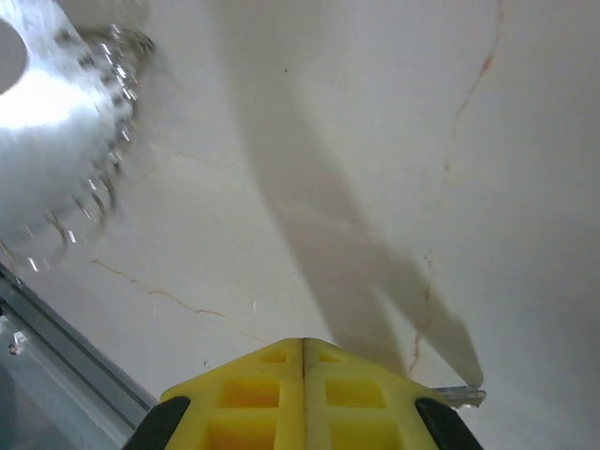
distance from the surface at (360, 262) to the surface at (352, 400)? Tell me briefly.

Roughly 4.2 cm.

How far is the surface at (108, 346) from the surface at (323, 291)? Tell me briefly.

About 16.2 cm.

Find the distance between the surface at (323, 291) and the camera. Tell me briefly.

Estimated at 11.8 cm.

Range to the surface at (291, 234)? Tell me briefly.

11.8 cm, roughly.

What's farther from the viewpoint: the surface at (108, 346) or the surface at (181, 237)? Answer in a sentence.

The surface at (108, 346) is more distant.

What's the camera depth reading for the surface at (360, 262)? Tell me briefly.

Close to 10.7 cm.

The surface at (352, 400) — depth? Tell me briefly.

Maybe 7.3 cm.

